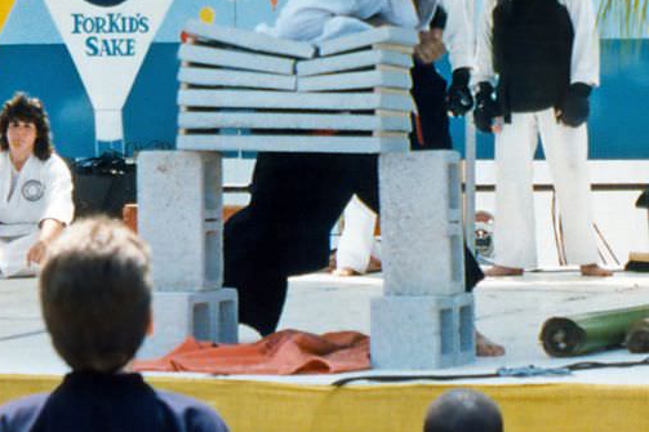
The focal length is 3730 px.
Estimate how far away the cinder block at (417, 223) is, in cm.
859.4
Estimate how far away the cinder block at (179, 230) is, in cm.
907.0
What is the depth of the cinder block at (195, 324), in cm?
907.0
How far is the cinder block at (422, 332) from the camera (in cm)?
853.9
